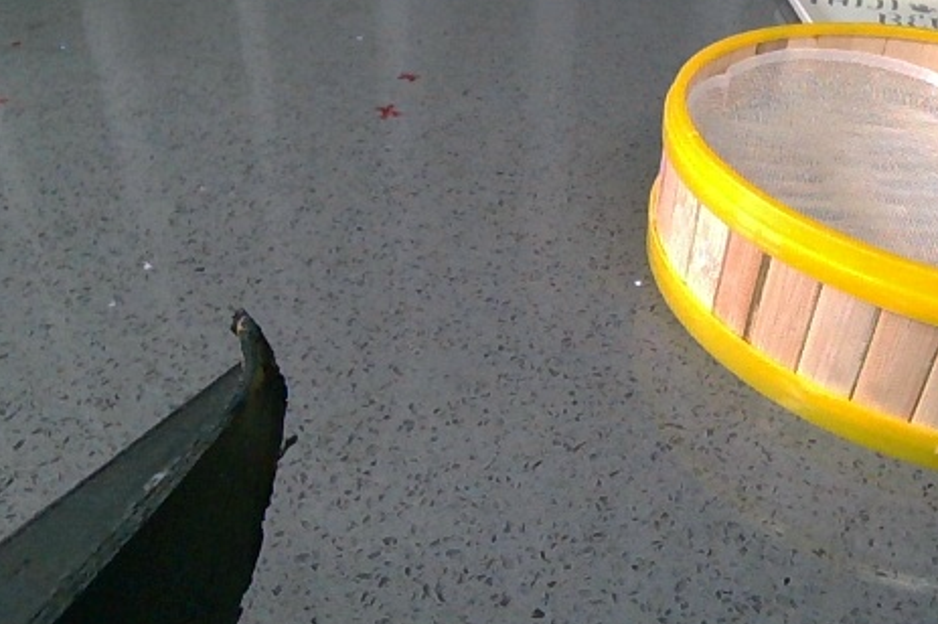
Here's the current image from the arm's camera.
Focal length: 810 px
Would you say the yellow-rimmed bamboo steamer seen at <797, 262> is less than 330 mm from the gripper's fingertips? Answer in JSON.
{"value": true}
